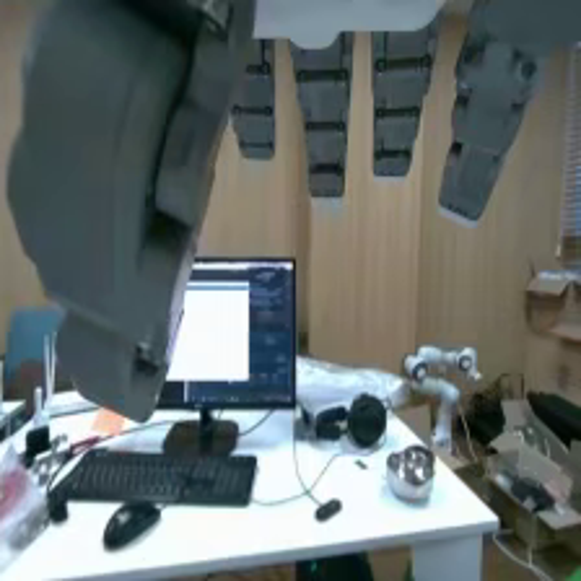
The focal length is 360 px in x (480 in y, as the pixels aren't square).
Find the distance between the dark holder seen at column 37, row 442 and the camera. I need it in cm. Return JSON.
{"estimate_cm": 93.7}

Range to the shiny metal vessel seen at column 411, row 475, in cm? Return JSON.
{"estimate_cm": 81.2}

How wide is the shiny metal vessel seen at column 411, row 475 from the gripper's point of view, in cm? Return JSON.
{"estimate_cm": 10.4}

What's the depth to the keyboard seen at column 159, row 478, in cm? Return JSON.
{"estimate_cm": 83.0}

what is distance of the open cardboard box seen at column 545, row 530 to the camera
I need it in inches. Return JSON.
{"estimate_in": 69.9}

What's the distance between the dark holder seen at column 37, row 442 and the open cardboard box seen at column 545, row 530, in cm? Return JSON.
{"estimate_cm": 220.8}

